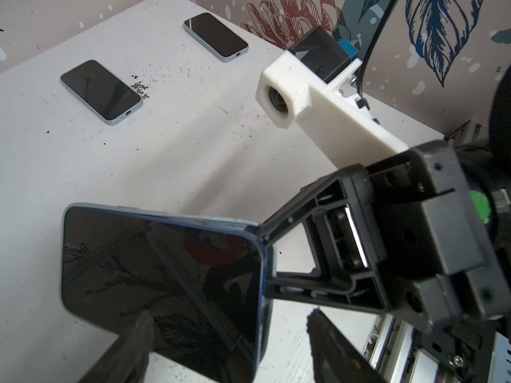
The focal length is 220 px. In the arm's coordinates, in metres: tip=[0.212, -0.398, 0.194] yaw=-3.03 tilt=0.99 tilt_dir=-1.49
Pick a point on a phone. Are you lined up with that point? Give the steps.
Phone: pixel (95, 86)
Spot straight below the gripper: (225, 323)
Gap right in the picture ≈ -0.225 m
Gap up in the picture ≈ 0.350 m
Picture right, in the arm's axes = (cos(yaw), sin(yaw)) = (cos(-3.03), sin(-3.03)) = (-0.994, -0.111)
Picture up, in the arm's axes = (-sin(yaw), cos(yaw)) = (0.111, -0.994)
Move = gap right * picture right + gap up * picture up = -0.225 * (-0.994, -0.111) + 0.350 * (0.111, -0.994) = (0.263, -0.323) m
Goal = tip + move = (0.212, -0.398) + (0.263, -0.323) = (0.475, -0.721) m
Distance to move = sqrt(0.263^2 + (-0.323)^2) = 0.417 m
Lined up (within 0.02 m)? 0.417 >= 0.02, so no
